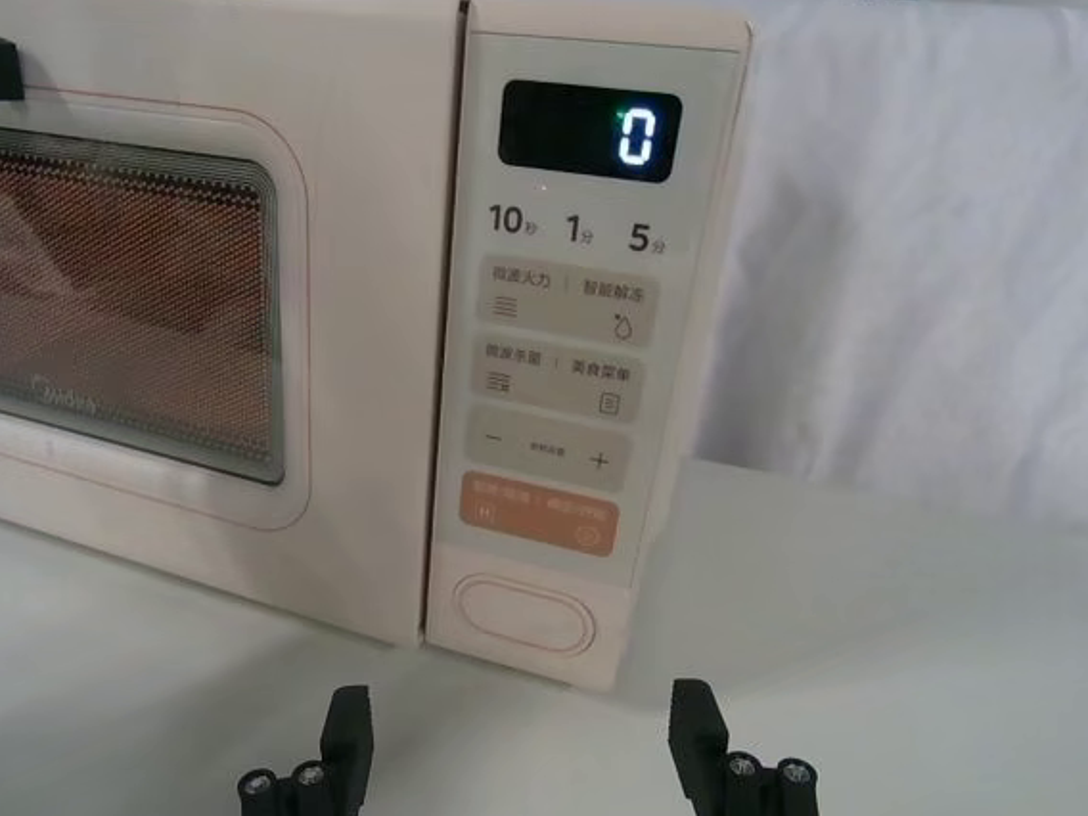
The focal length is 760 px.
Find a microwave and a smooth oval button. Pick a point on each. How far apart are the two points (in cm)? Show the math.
Microwave: at (305, 307), depth: about 27.1 cm
Smooth oval button: at (510, 612), depth: about 29.5 cm
Difference in the image plane: about 13.7 cm
Depth difference = 29.5 - 27.1 = 2.4 cm
Straight-line distance = sqrt(difference in the image plane^2 + depth difference^2) = sqrt(13.7^2 + 2.4^2) = 13.9 cm
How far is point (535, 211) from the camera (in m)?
0.231
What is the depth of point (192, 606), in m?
0.343
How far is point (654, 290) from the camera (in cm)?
22.9
